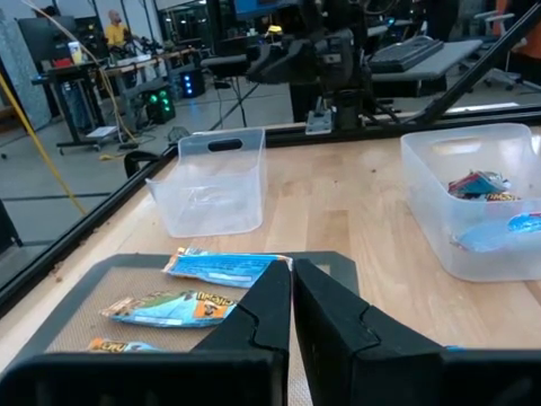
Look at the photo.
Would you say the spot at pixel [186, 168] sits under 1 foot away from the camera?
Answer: No
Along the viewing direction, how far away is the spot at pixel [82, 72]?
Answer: 11.9 feet
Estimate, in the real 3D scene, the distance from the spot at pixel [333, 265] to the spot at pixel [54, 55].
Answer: 13.6 feet
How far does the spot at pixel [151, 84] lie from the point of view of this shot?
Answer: 15.0 feet
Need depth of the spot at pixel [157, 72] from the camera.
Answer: 16.1 feet
